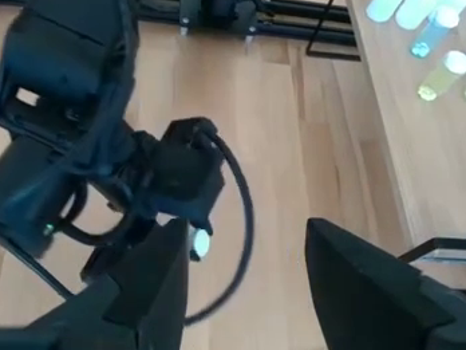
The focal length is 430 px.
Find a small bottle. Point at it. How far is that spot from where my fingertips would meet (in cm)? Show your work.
Where the fingertips would meet: pixel (240, 239), depth ≈ 10.9 cm
Small bottle: pixel (455, 65), depth ≈ 45.8 cm
Forward = object depth - fingertip depth = 45.8 - 10.9 = 34.9 cm
Right of the fingertips ≈ 26.7 cm
Down from the fingertips ≈ -12.7 cm
Distance = √(forward² + right² + down²) = √(34.9² + 26.7² + (-12.7)²) = 45.7 cm
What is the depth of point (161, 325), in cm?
7.6
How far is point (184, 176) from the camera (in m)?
0.328
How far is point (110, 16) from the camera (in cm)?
25.8
